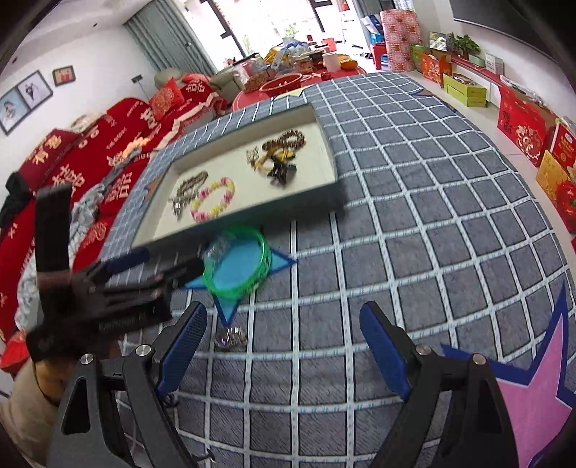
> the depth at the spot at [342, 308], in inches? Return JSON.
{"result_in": 6.2}
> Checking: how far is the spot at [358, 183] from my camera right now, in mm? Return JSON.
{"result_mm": 215}
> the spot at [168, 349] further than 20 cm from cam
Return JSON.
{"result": false}
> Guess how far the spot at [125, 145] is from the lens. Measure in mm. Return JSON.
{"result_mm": 1405}
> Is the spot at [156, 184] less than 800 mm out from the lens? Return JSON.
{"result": true}
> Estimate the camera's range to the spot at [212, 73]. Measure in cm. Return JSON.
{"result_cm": 241.3}
